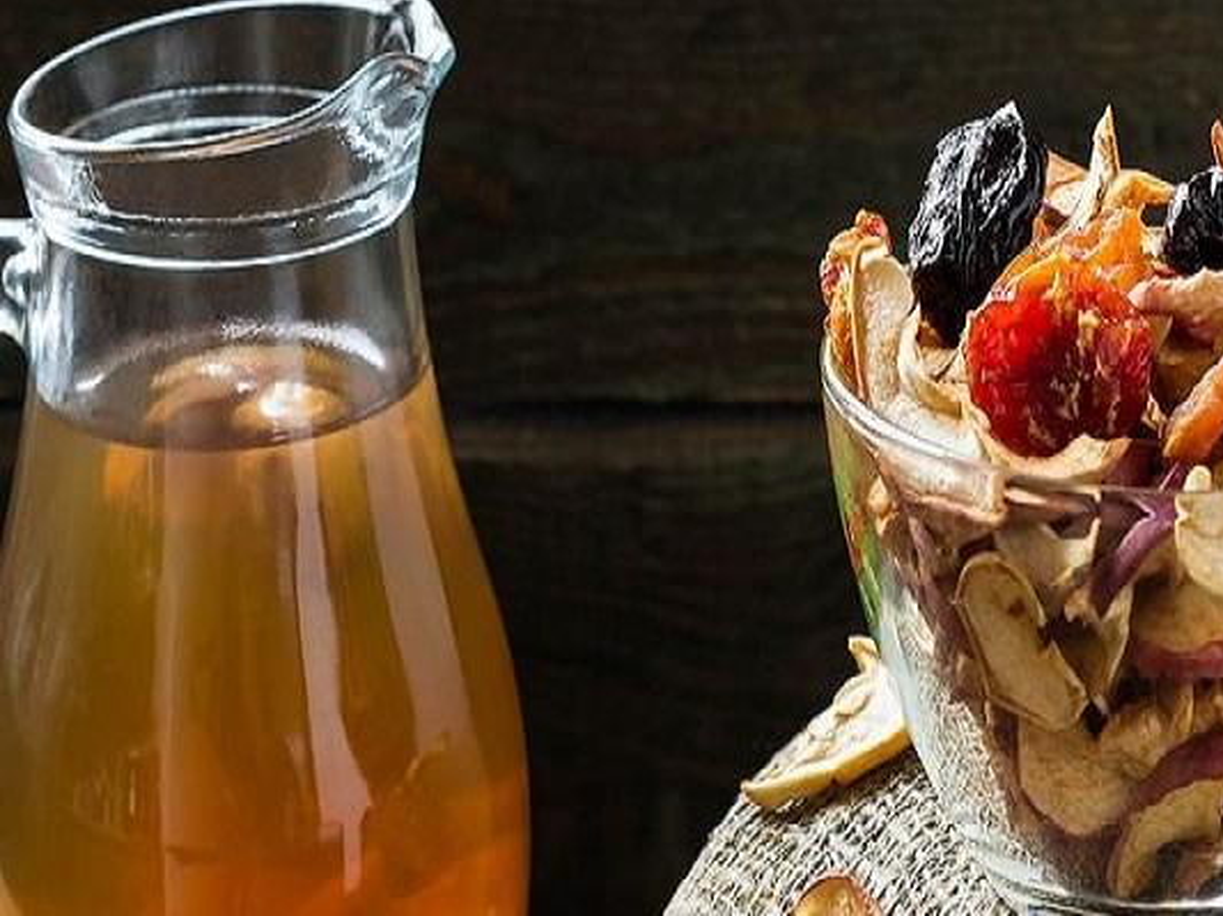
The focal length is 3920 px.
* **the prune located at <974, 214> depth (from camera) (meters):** 0.660
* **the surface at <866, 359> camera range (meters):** 0.663
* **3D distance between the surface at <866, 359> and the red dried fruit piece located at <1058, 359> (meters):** 0.052
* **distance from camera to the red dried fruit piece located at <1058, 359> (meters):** 0.619
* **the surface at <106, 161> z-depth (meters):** 0.646
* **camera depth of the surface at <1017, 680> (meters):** 0.633
